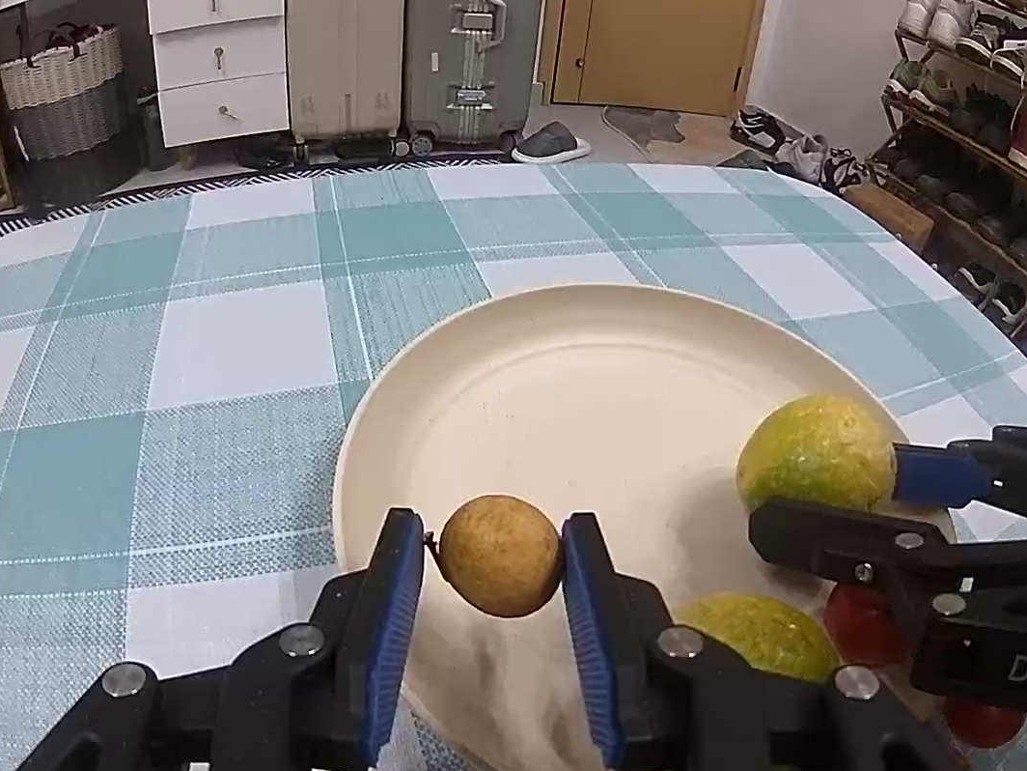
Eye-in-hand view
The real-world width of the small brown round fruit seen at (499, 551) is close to 2.7 centimeters.
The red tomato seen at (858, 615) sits 13.1 centimeters from the camera.
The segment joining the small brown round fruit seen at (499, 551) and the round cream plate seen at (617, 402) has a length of 11.5 centimeters.
